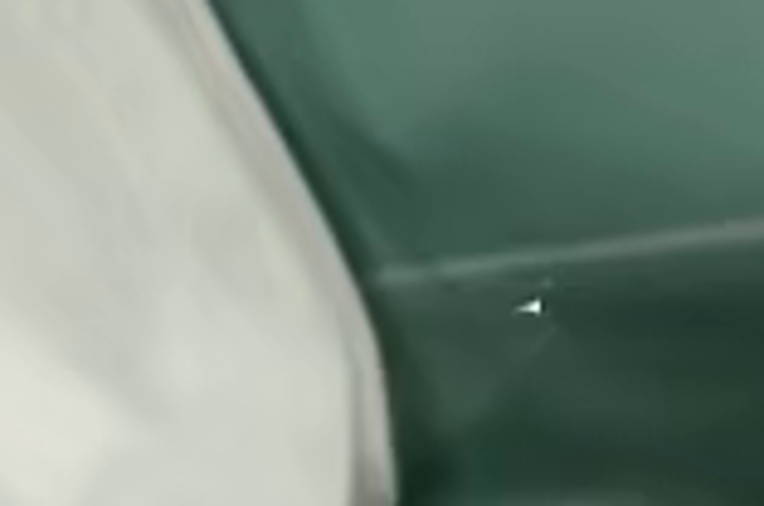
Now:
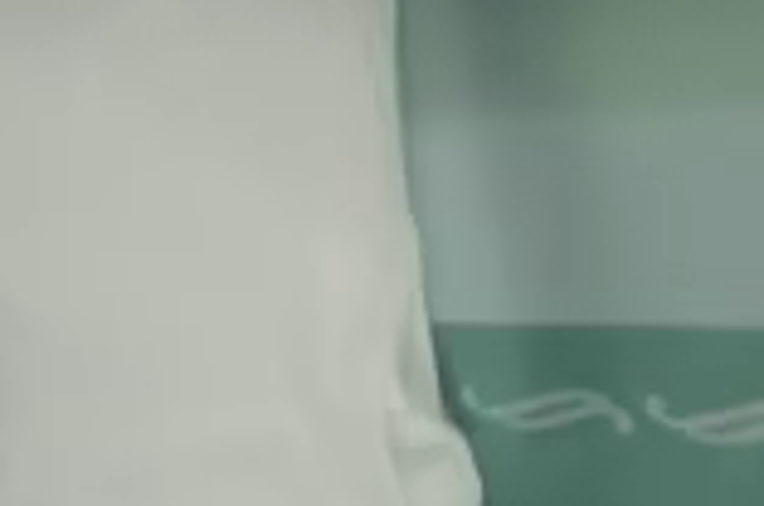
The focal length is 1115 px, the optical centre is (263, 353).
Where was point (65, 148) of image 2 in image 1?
out of view
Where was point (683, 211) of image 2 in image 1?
out of view
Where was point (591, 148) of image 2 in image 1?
out of view
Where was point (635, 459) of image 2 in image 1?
out of view
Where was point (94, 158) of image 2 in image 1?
out of view
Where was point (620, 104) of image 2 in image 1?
out of view
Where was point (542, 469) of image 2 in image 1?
out of view
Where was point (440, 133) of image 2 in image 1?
out of view
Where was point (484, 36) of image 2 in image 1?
out of view
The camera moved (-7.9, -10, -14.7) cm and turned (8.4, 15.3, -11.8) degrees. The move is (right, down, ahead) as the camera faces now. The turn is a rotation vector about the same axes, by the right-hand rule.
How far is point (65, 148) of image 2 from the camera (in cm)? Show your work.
Match in image 1: out of view, so can't triangulate
Depth ≈ 24.6 cm
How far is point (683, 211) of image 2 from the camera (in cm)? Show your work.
Match in image 1: out of view, so can't triangulate
Depth ≈ 19.6 cm
